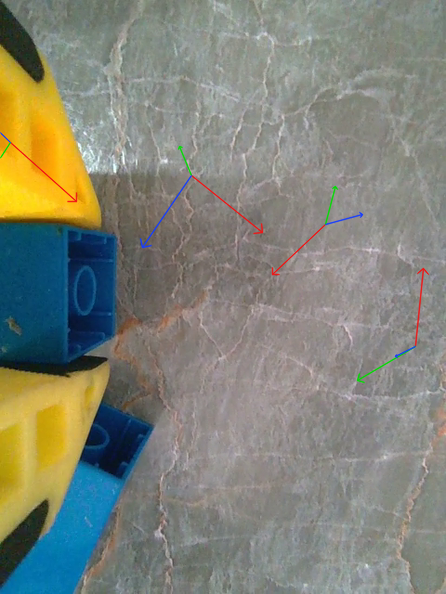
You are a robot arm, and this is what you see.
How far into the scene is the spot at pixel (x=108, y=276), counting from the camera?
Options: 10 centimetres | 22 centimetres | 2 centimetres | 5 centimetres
10 centimetres
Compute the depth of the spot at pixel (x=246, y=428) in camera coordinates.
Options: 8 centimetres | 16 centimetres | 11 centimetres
11 centimetres
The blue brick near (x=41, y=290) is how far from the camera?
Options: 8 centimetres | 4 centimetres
8 centimetres
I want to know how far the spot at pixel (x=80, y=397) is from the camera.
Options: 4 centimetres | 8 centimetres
8 centimetres
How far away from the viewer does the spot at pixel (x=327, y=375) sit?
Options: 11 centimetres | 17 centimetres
11 centimetres
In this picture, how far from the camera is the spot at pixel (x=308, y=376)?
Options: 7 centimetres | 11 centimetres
11 centimetres
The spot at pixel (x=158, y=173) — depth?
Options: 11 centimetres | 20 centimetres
11 centimetres
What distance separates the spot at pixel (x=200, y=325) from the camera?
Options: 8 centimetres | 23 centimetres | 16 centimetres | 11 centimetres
11 centimetres
